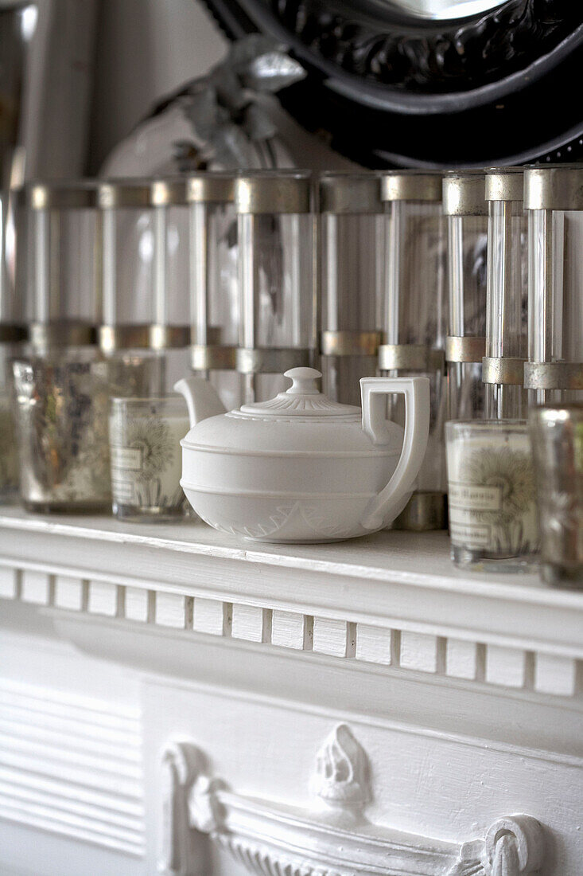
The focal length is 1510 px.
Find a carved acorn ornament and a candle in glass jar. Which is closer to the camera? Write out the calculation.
Carved acorn ornament: at (341, 771), depth: about 120.8 cm
Candle in glass jar: at (491, 492), depth: about 100.6 cm
Comparison: 100.6 < 120.8
Closer to the camera: candle in glass jar
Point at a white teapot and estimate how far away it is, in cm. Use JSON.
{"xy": [302, 459], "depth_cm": 106.0}
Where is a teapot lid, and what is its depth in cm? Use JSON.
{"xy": [301, 400], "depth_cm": 110.8}
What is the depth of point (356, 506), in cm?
107.6
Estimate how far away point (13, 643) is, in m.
1.447
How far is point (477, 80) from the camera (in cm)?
118.1
